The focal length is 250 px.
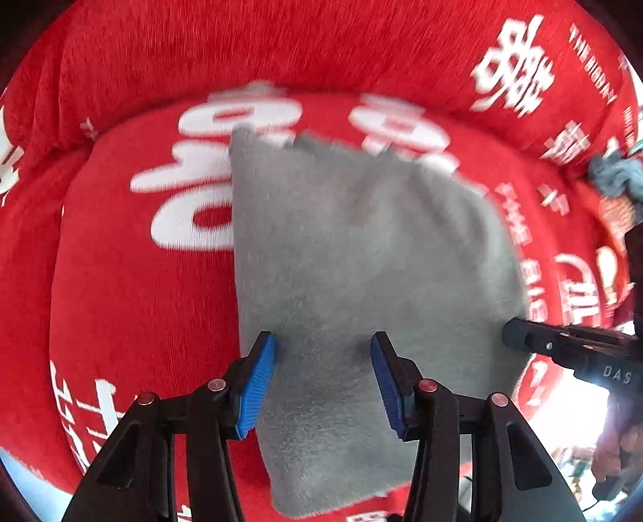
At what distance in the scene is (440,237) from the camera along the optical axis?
17.1 centimetres

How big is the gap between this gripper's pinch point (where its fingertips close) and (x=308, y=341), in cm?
0.7

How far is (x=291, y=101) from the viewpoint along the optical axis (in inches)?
9.51

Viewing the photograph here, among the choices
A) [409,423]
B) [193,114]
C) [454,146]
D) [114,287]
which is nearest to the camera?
[409,423]

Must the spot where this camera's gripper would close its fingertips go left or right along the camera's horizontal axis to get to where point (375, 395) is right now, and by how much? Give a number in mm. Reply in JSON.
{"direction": "right", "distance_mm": 31}

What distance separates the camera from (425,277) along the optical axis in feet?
0.519

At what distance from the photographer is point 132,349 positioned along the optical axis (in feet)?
0.465

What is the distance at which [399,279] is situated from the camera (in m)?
0.153

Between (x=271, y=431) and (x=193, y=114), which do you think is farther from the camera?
(x=193, y=114)

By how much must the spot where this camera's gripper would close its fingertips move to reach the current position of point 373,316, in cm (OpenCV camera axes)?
(3.1, -0.9, 1.1)

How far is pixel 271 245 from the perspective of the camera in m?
0.143

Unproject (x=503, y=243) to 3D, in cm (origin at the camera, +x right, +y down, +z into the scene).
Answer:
(16.5, -2.7, 17.9)

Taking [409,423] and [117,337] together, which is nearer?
[409,423]

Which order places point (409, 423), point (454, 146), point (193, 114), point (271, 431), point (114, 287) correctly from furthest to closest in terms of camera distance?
point (454, 146)
point (193, 114)
point (114, 287)
point (271, 431)
point (409, 423)

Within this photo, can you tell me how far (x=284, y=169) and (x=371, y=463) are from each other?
0.214m

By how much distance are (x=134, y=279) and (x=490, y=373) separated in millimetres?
287

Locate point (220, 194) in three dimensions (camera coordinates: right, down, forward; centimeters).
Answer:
(-8.4, -6.5, 18.5)

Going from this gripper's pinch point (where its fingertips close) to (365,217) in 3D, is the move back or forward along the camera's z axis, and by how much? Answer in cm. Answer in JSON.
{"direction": "forward", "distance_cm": 3.2}

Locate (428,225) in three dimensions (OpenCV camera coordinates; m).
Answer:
(0.082, -0.036, 0.174)

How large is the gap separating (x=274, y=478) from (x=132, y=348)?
0.138m

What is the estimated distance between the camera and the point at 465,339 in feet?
0.497

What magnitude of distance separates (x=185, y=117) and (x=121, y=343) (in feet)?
0.798

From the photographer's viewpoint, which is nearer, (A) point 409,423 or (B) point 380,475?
(A) point 409,423

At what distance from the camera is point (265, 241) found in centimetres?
14.4

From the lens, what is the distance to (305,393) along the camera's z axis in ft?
0.409

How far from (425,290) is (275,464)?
14.7cm

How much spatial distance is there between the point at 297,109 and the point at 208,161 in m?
0.122
